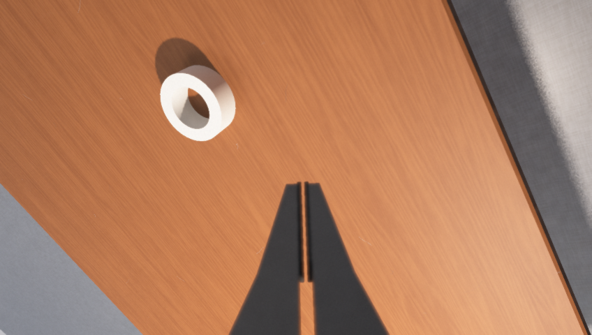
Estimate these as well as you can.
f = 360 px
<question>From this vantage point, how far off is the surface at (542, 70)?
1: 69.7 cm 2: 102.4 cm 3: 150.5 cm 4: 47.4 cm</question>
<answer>1</answer>
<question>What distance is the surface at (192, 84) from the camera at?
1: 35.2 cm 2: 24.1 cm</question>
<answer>2</answer>
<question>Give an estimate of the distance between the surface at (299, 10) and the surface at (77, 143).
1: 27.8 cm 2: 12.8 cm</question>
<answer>1</answer>
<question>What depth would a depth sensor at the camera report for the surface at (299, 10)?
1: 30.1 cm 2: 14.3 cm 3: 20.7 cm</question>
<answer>3</answer>
